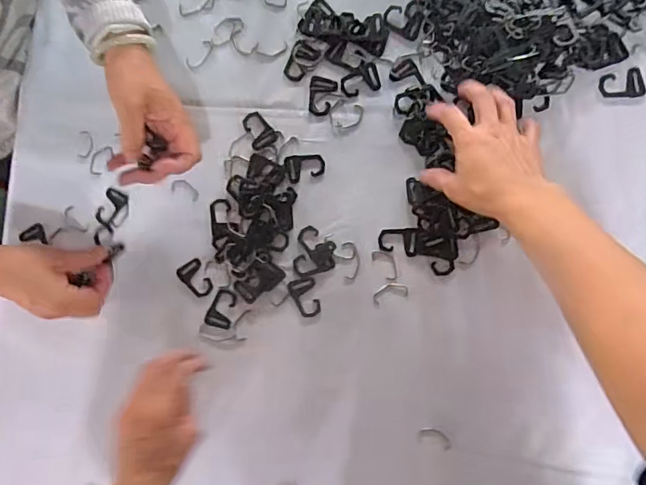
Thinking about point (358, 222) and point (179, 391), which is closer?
point (179, 391)

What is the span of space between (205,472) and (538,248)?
396mm

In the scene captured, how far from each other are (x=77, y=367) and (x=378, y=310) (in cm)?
34.9

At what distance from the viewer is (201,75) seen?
54.8cm

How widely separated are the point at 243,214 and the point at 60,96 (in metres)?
0.251

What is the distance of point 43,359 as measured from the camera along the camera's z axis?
1.813 feet

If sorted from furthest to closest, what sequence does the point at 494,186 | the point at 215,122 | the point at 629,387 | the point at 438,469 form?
the point at 215,122 > the point at 438,469 > the point at 494,186 > the point at 629,387

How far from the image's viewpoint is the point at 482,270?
0.500 meters

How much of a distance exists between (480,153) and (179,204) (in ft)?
1.058

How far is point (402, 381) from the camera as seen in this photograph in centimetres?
49.9

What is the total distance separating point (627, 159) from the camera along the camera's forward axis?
19.56 inches

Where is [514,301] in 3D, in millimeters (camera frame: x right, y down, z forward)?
(197, 61, 497)

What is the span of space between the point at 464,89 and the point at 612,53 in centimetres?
16.4

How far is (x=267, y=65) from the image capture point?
54.1cm

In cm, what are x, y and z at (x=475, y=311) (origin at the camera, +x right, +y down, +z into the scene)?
(15.7, 7.1, 49.8)

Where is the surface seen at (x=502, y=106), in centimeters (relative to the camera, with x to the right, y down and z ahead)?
(16.1, -12.2, 43.5)

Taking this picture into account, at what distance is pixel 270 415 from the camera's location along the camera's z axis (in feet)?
1.695

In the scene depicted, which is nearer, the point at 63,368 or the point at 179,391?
the point at 179,391

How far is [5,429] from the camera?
1.798ft

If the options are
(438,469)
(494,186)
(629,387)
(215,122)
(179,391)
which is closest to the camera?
(629,387)

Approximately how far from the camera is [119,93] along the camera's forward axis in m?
0.431

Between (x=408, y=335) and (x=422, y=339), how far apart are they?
1.5 cm
